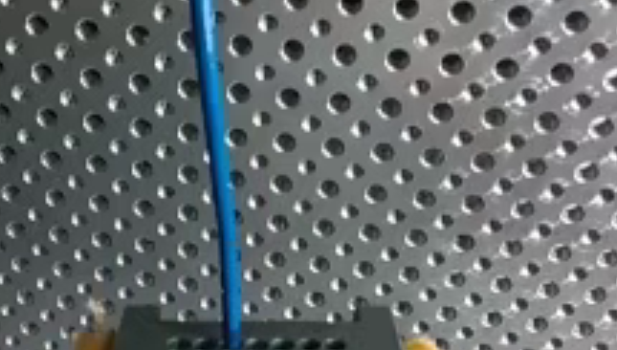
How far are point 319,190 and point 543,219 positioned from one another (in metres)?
0.094

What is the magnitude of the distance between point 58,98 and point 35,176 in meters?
0.044

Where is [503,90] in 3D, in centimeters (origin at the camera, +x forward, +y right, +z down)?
(34.0, 7.4, -3.2)

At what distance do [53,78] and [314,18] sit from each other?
0.356ft

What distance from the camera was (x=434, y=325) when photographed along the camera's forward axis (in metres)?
0.402

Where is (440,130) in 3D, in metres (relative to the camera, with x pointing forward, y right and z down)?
(0.350, 0.052, -0.017)

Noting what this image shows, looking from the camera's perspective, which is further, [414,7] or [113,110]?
[113,110]

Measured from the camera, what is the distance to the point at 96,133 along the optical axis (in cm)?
36.0

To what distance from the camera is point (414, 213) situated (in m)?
0.371

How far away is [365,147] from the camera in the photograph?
356 mm

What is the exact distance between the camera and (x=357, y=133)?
355 mm

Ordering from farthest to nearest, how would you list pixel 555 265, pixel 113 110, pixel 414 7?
pixel 555 265, pixel 113 110, pixel 414 7

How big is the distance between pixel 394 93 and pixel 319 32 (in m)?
0.038

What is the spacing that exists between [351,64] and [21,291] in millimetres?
197

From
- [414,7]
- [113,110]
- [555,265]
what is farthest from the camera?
[555,265]

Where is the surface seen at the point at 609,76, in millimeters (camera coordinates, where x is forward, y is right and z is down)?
(338, 112, -36)

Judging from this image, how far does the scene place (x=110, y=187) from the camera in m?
0.373

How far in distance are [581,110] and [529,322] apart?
4.23 inches

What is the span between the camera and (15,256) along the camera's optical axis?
39.7 cm

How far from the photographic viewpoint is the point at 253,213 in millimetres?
375

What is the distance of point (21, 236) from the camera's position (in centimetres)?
39.1

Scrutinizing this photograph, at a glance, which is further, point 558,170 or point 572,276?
point 572,276
